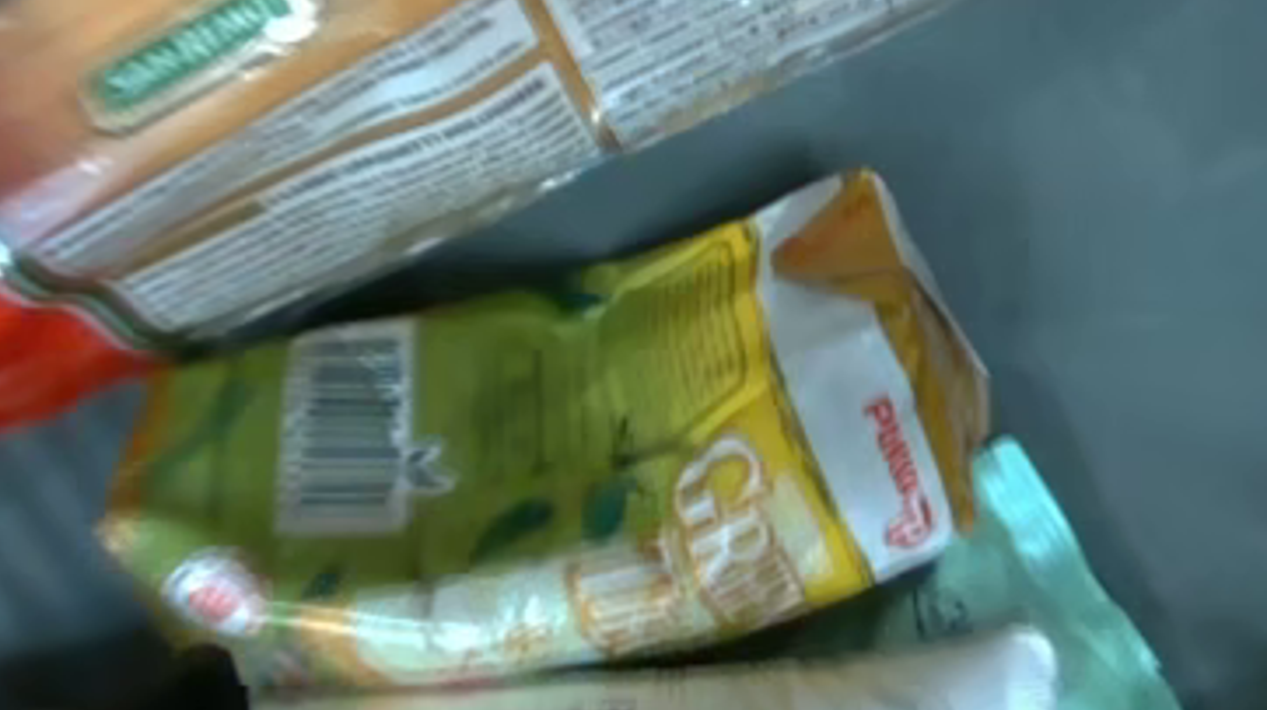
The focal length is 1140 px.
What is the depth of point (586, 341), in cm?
18.9
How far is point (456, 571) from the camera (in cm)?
17.0
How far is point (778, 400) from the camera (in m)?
0.172
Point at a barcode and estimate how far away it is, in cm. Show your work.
Location: (351, 375)
Endpoints: (342, 532), (350, 325)
Span in pixels = √((350 - 342)² + (532 - 325)²) = 207 px
Real span ≈ 3.4 cm
Distance = focal length · real span / span in pixels = 1140 · 3.4 / 207 = 18.7 cm
